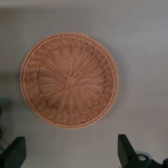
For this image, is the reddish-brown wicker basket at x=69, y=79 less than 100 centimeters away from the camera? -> Yes.
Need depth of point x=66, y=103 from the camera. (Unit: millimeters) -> 540
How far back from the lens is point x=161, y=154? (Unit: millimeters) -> 569
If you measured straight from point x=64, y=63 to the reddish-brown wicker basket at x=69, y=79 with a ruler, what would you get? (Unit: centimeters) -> 5.6
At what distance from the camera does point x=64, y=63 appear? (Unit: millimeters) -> 511
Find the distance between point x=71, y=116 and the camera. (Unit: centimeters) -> 53.3
